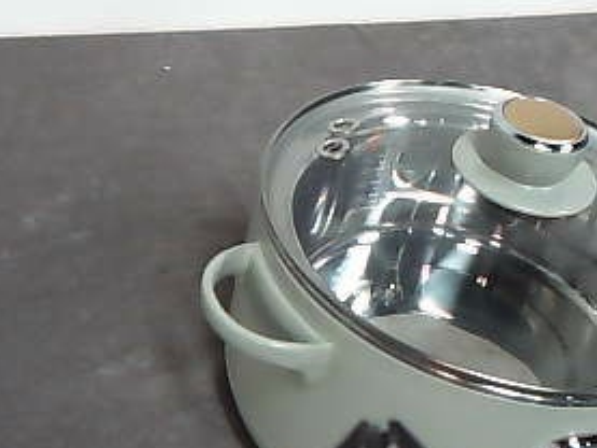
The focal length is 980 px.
[request] Find the distance between the spot at <542, 250> and the camera. Answer in a sentence.
[reply] The spot at <542, 250> sits 544mm from the camera.
[request] Find the distance between the spot at <453, 7> and the camera. Answer in a sentence.
[reply] The spot at <453, 7> sits 964mm from the camera.
[request] Find the distance between the spot at <580, 110> and the camera. Answer in a sentence.
[reply] The spot at <580, 110> sits 846mm from the camera.
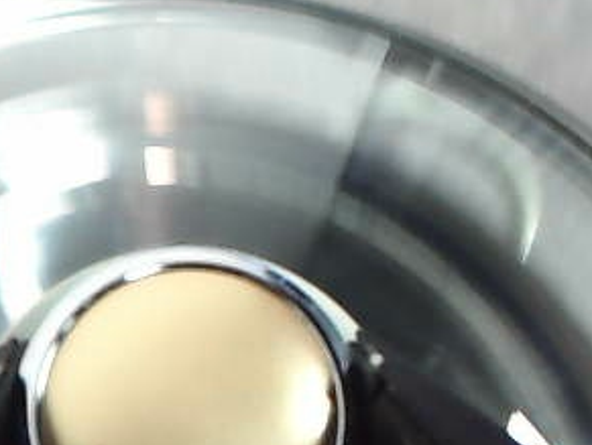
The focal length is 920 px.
[request] Find the distance between the spot at <171, 13> and the camera. Answer in a sentence.
[reply] The spot at <171, 13> sits 246mm from the camera.
[request] Find the distance between the spot at <562, 358> and the camera. Answer in a sentence.
[reply] The spot at <562, 358> sits 234mm from the camera.
[request] Find the distance between the spot at <538, 35> and the camera. Answer in a sentence.
[reply] The spot at <538, 35> sits 470mm from the camera.
